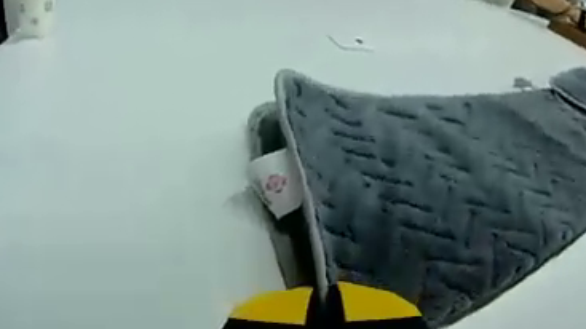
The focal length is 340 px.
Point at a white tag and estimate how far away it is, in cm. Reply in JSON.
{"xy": [272, 173], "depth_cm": 16.7}
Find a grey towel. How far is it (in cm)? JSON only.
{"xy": [443, 200], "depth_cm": 16.7}
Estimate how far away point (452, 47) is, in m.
0.48
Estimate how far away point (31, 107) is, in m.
0.20
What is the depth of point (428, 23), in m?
0.59
